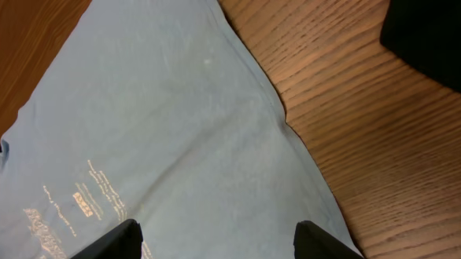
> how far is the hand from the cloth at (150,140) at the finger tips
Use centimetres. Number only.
22.2
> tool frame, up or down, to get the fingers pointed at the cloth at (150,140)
down
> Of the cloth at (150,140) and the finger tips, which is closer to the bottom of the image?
the finger tips
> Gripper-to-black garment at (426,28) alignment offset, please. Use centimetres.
right by 14.1; up by 6.9
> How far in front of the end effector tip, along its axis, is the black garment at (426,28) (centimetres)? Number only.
11.6
